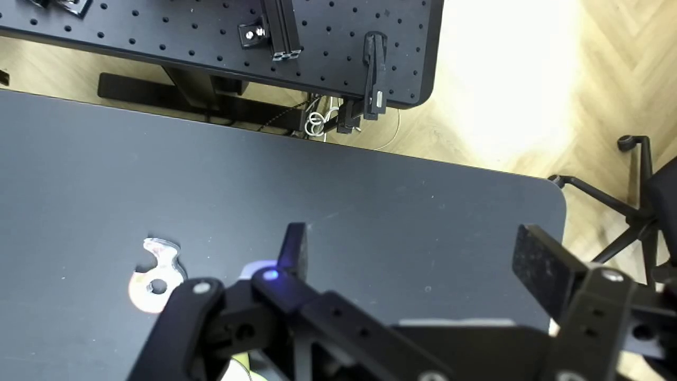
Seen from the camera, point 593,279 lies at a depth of 11 centimeters.
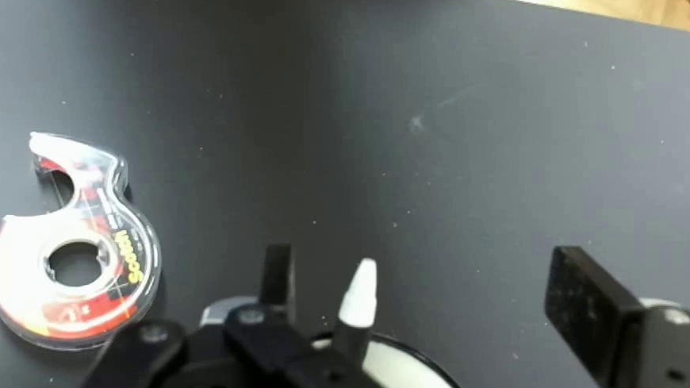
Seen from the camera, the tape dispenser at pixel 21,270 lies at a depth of 22 centimeters.
